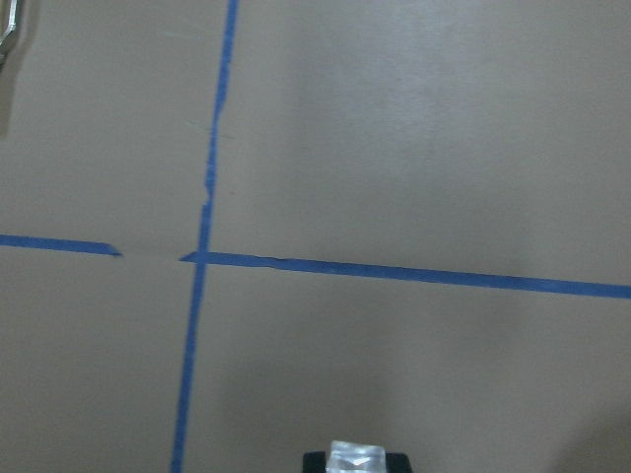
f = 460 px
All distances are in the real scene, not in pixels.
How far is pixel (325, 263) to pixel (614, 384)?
Roughly 23.5 centimetres

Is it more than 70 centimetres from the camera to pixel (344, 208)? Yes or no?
No

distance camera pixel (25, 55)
Roughly 44.1 centimetres

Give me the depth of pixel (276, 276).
Roughly 38.0 centimetres

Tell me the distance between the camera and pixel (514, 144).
Roughly 37.3 centimetres

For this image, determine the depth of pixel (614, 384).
Roughly 33.8 centimetres

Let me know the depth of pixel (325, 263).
Roughly 37.7 centimetres

